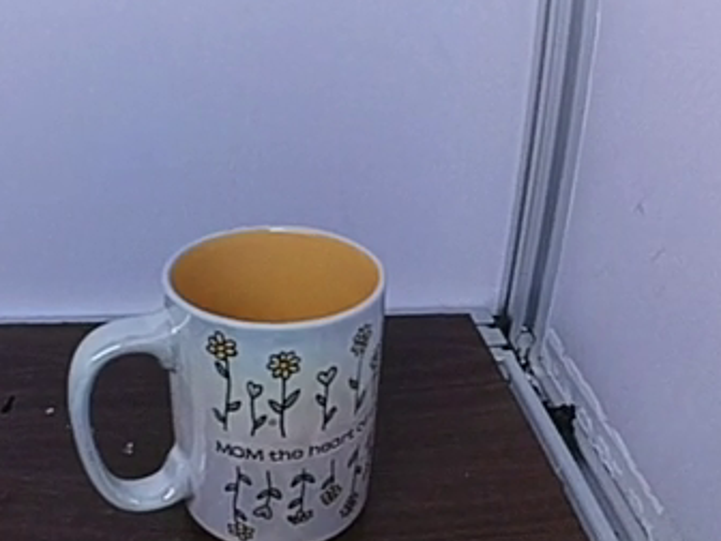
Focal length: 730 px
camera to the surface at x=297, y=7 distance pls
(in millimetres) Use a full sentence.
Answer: Seen from the camera, the surface at x=297, y=7 lies at a depth of 430 mm.
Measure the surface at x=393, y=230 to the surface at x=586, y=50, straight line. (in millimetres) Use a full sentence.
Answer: In the real scene, the surface at x=393, y=230 and the surface at x=586, y=50 are separated by 180 mm, point to point.
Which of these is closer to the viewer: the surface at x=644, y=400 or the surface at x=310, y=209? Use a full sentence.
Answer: For the surface at x=644, y=400 versus the surface at x=310, y=209, closer to the camera is the surface at x=644, y=400.
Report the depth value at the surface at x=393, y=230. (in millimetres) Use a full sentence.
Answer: The photo places the surface at x=393, y=230 at a depth of 504 mm.
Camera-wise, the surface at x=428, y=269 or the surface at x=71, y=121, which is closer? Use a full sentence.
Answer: In the depth comparison of the surface at x=428, y=269 and the surface at x=71, y=121, the closer one is the surface at x=71, y=121.
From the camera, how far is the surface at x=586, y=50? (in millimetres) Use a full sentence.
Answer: The camera sees the surface at x=586, y=50 at a depth of 446 mm.
